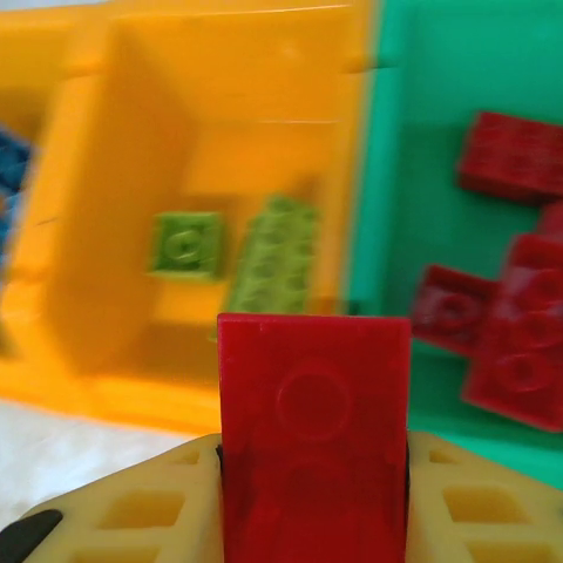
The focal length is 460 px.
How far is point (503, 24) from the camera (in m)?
0.165
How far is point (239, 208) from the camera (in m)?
0.246
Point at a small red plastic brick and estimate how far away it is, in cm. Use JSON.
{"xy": [316, 386], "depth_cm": 7.5}
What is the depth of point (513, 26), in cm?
16.5
